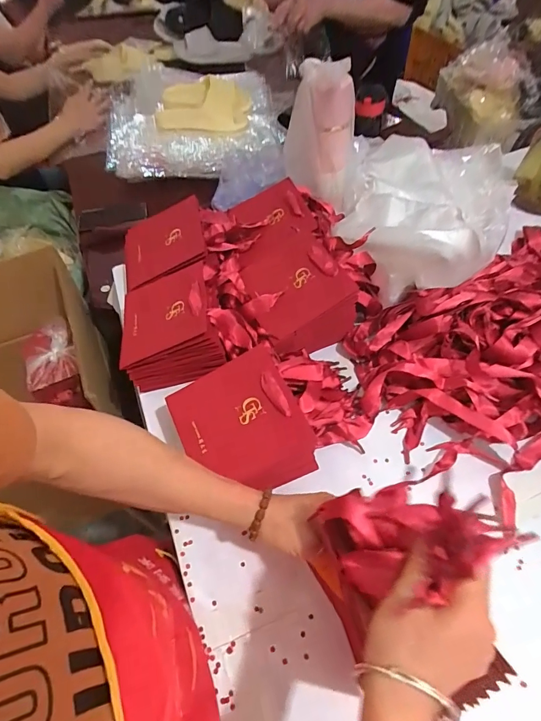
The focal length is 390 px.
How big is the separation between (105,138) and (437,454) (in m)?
1.26

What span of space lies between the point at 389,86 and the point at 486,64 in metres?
1.09

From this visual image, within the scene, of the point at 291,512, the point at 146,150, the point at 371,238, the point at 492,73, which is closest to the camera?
the point at 291,512

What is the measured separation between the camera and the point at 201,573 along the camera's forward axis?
0.44 metres

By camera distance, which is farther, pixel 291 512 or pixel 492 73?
pixel 492 73

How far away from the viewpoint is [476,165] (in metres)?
0.75

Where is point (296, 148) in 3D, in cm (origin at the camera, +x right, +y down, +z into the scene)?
(4.2, -35.0, 64.7)

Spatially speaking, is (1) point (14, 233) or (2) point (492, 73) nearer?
(1) point (14, 233)

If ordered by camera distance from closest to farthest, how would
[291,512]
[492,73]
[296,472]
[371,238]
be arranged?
[291,512], [296,472], [371,238], [492,73]

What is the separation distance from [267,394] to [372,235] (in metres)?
0.28

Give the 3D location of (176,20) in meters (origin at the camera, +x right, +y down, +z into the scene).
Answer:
(-0.378, -1.371, 1.584)

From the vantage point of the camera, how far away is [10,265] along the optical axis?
30.07 inches

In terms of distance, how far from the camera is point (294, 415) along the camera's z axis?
44.1cm

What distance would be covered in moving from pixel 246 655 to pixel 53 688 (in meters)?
0.30

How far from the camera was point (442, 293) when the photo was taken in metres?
0.55

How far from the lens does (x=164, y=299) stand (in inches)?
22.73

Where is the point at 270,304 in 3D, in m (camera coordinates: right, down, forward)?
(0.000, -0.078, 0.551)

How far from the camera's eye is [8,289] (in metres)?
0.79

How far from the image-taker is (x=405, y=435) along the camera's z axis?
0.52 meters

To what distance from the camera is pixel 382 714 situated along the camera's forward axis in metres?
0.22

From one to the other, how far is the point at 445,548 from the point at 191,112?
1.23 metres

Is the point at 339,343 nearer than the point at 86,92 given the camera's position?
Yes

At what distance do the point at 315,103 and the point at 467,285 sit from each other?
337 mm
